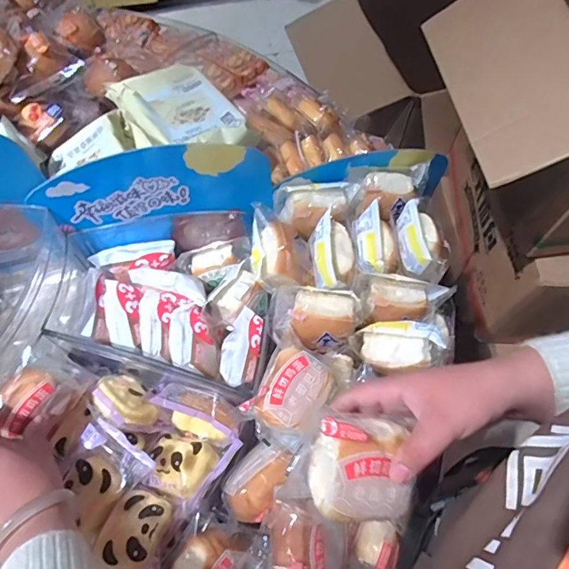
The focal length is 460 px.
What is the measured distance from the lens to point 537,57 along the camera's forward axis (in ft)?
1.871

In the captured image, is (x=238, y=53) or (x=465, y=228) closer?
(x=238, y=53)

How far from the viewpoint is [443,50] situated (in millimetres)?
626

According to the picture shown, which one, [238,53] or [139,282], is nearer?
[139,282]

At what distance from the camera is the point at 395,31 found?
3.934 ft

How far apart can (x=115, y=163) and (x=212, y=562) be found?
42.6cm

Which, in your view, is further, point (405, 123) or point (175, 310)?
point (405, 123)

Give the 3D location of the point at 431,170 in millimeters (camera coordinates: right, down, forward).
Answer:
(204, -159, 635)

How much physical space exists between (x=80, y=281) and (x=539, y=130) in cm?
61.1

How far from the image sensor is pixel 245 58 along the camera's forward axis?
887 millimetres

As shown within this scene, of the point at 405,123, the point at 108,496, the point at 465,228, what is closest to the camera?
the point at 108,496

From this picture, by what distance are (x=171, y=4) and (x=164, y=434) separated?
2165 millimetres

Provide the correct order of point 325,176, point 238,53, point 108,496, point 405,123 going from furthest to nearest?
point 405,123, point 238,53, point 325,176, point 108,496

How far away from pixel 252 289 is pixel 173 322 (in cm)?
11.3

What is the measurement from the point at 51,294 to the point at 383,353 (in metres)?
0.441

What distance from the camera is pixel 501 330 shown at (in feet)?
2.834

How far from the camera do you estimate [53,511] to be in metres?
0.398

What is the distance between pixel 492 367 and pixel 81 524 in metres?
0.425

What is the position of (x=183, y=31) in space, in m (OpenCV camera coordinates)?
(-0.208, -0.521, 0.943)

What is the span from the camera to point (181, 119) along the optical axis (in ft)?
1.841

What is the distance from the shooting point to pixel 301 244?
0.584 meters

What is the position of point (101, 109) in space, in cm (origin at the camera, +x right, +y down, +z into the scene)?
(-26.4, -25.2, 66.1)

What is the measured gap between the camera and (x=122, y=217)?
1.894 feet
